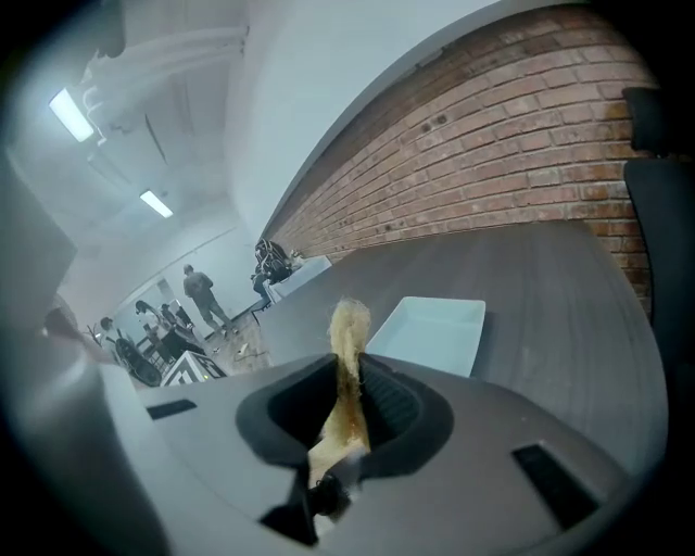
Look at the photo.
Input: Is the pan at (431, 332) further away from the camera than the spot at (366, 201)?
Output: no
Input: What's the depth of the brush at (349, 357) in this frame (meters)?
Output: 0.102 meters
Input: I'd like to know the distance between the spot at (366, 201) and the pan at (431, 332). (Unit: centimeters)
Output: 82.6 centimeters
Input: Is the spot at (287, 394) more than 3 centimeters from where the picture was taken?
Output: yes
